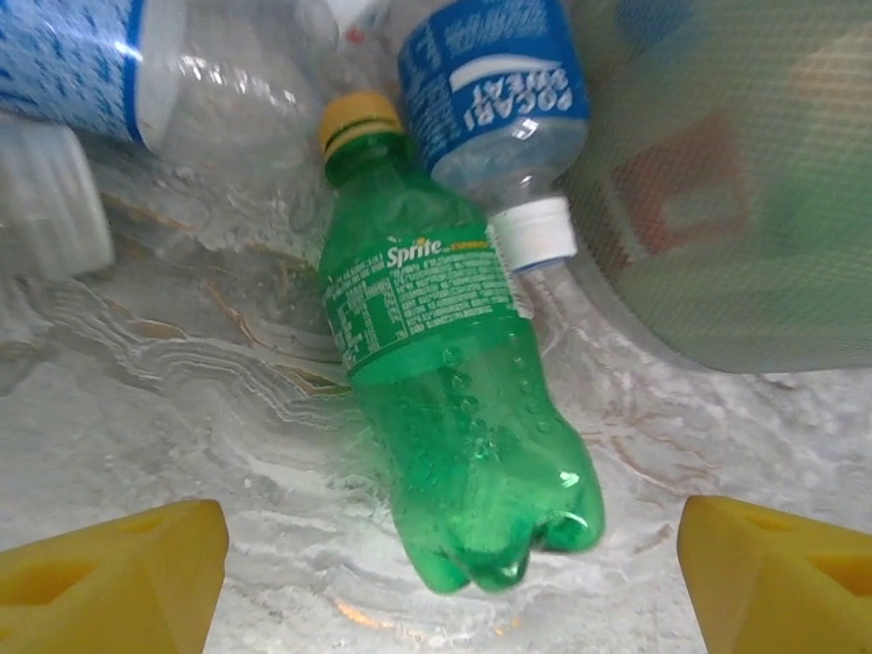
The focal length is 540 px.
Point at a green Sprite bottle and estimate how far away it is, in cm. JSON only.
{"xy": [450, 408], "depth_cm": 14.7}
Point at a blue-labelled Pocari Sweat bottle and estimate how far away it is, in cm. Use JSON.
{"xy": [496, 109], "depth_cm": 17.2}
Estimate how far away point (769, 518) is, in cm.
8.0
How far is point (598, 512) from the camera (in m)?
0.151
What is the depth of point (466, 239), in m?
0.157
